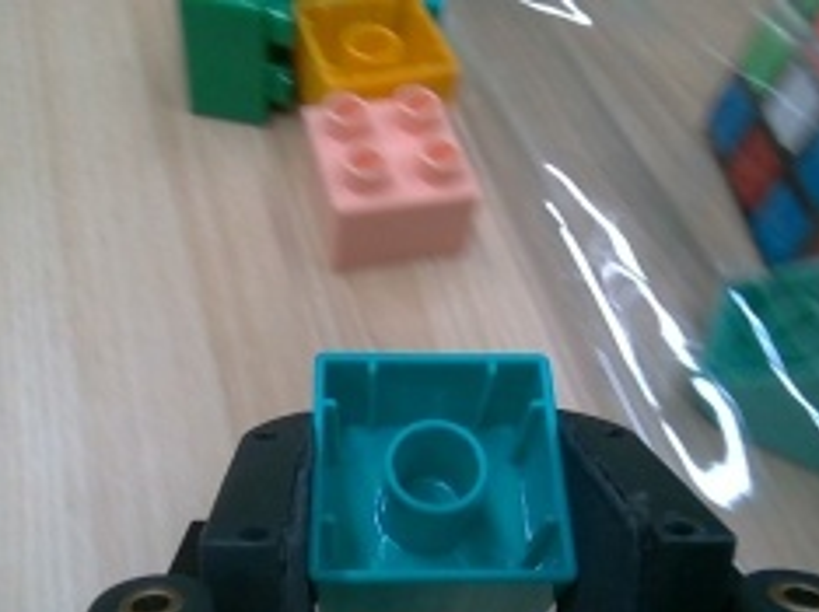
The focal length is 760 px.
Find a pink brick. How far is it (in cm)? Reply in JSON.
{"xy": [400, 187], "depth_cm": 15.7}
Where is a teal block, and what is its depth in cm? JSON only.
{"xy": [439, 533], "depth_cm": 9.2}
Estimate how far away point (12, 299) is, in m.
0.158
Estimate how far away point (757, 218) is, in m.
0.183
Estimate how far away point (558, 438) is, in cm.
9.3
